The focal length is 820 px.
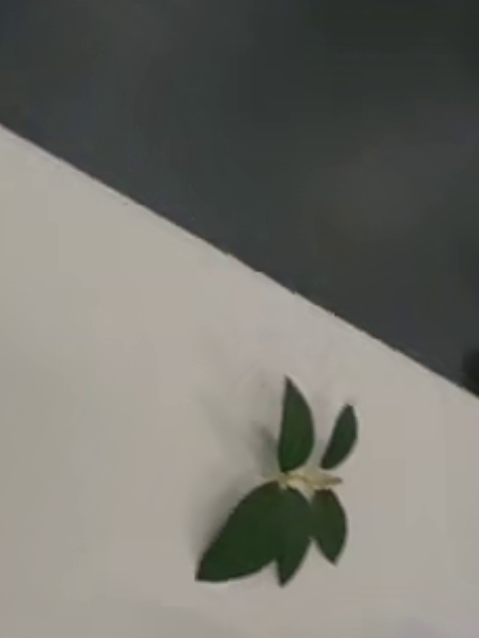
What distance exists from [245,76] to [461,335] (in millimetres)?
1012

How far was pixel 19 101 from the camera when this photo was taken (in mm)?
1548

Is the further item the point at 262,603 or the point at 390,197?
the point at 390,197

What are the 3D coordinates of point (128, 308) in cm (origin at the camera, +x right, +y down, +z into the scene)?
(-6.1, -0.5, 44.9)

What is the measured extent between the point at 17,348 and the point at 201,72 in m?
1.76

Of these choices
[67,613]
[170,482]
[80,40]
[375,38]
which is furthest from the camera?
[375,38]

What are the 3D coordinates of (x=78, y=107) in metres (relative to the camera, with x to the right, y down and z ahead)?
(-0.321, -0.416, 1.660)

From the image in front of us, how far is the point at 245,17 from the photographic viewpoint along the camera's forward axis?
7.570 ft

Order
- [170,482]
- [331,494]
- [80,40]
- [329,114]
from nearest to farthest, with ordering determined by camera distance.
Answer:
[170,482]
[331,494]
[80,40]
[329,114]

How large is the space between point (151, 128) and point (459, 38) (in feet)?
7.17

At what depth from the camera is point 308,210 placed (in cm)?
216.4

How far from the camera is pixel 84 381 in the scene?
406mm

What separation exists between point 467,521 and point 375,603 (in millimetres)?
152

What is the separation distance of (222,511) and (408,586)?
0.576 feet

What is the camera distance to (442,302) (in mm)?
2544

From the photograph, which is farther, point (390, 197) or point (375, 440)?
point (390, 197)

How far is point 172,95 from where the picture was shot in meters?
1.92

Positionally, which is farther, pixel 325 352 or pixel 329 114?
pixel 329 114

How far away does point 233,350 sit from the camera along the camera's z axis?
50.1 centimetres

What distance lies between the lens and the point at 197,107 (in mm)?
1973

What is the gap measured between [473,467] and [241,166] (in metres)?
1.44

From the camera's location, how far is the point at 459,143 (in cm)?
313.4

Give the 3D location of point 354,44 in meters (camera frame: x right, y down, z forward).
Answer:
(0.366, -0.877, 2.774)
